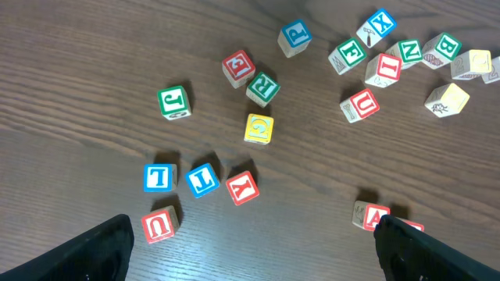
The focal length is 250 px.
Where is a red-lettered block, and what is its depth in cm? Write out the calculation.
Pixel: (242, 186)
Edges: (230, 194), (254, 181)
Span in pixels = sqrt((254 - 230)**2 + (194 - 181)**2) = 27 px
True span ~ 3.1 cm
Distance from the camera = focal length * true span / span in pixels = 250 * 3.1 / 27 = 28.7 cm
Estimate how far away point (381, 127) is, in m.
0.338
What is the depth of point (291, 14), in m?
0.343
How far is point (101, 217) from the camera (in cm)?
30.0
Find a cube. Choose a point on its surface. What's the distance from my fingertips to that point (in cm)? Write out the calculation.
Where the fingertips would meet: at (249, 230), depth ~ 9.5 cm
Cube: at (380, 24), depth ~ 31.9 cm
Forward = object depth - fingertip depth = 31.9 - 9.5 = 22.4 cm
Right of the fingertips ~ 16.4 cm
Down from the fingertips ~ -18.1 cm
Distance = sqrt(forward**2 + right**2 + down**2) = sqrt(22.4**2 + 16.4**2 + (-18.1)**2) = 33.1 cm
